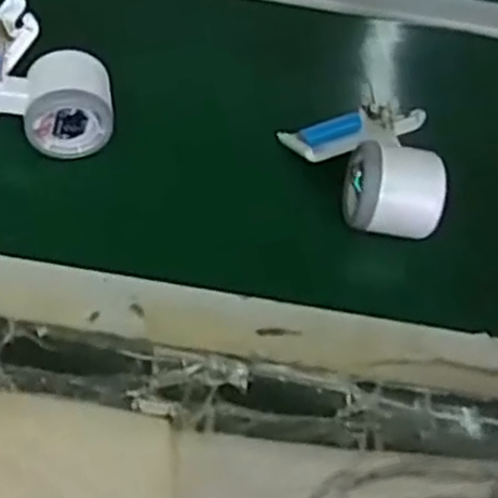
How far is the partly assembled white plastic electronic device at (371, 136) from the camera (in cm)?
54.6
